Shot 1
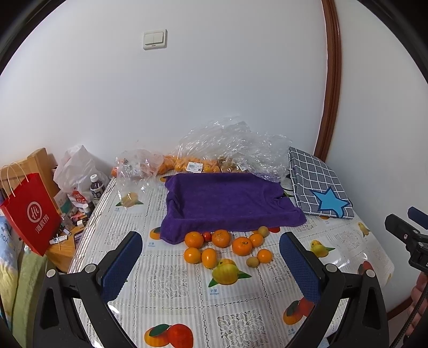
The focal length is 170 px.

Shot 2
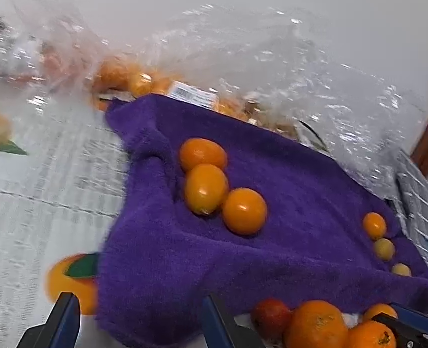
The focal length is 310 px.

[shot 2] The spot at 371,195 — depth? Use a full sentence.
From the lens, the spot at 371,195 is about 393 mm away.

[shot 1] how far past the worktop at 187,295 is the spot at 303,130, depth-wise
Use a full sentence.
The spot at 303,130 is more remote from the camera than the worktop at 187,295 by 440 mm.

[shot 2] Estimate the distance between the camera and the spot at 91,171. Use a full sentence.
The distance from the camera to the spot at 91,171 is 223 mm.

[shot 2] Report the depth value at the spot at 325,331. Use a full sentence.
The range from the camera to the spot at 325,331 is 156 mm.

